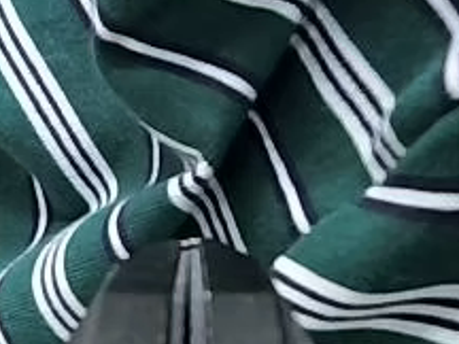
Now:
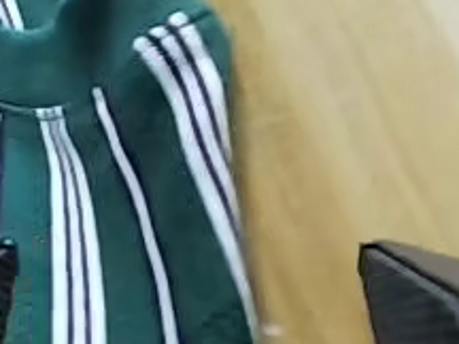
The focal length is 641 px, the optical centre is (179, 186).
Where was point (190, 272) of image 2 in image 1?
moved
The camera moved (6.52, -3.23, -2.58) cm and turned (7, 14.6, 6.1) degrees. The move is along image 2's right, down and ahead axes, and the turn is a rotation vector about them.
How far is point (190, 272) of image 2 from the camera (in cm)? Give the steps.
Match in image 1: it moved, so can't triangulate
Depth by eye ≈ 11.7 cm
